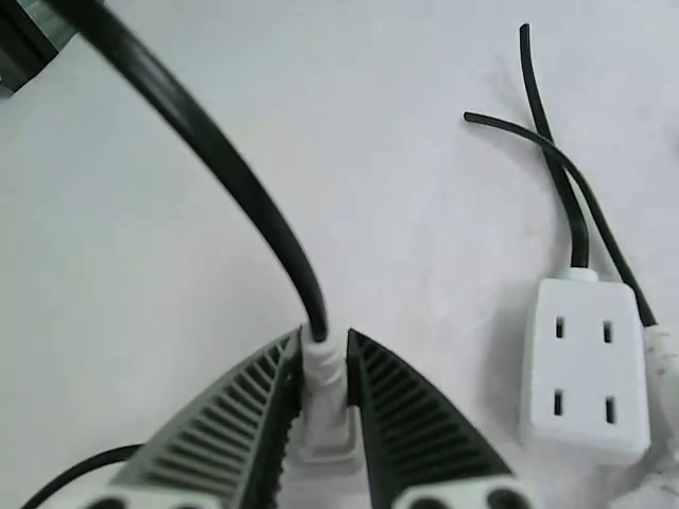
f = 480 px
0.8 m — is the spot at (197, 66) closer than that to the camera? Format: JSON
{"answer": true}

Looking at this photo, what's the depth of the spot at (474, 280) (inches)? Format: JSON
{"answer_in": 6.9}

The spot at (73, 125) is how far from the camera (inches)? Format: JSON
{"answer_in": 13.8}

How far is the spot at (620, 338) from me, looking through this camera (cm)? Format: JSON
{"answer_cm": 12.9}

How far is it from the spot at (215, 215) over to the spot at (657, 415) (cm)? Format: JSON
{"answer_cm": 19.7}

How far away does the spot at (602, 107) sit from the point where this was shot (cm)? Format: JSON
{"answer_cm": 20.2}

